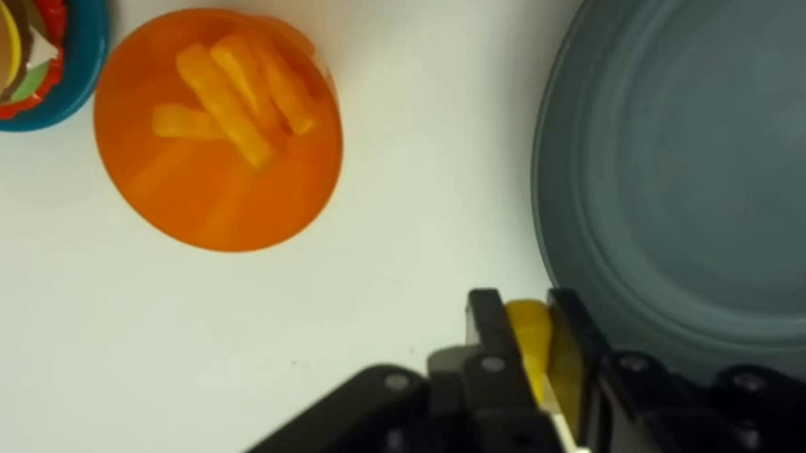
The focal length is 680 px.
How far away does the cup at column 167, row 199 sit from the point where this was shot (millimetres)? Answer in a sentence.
The distance from the camera to the cup at column 167, row 199 is 237 millimetres.

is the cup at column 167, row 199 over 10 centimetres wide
no

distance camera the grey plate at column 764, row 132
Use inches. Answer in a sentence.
The camera is separated from the grey plate at column 764, row 132 by 11.3 inches.

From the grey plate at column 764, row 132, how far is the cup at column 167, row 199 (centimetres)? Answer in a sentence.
The vector from the grey plate at column 764, row 132 to the cup at column 167, row 199 has a length of 24.1 centimetres.

